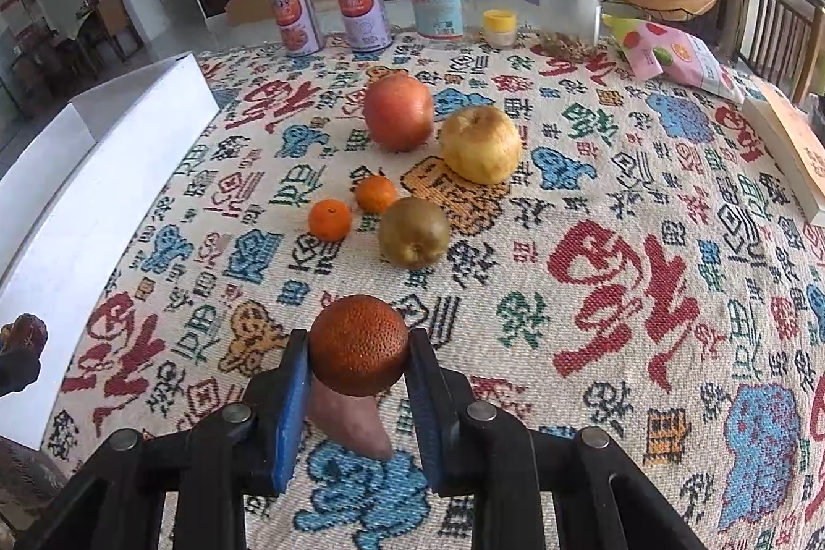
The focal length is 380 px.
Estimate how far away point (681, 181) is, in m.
0.250
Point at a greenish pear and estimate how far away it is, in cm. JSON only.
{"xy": [414, 230], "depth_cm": 23.5}
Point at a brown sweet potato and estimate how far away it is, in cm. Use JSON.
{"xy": [347, 420], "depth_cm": 18.2}
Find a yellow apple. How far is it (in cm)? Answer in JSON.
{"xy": [479, 143], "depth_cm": 26.5}
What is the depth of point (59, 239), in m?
0.271
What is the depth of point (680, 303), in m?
0.192
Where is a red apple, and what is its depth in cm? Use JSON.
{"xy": [398, 111], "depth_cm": 30.3}
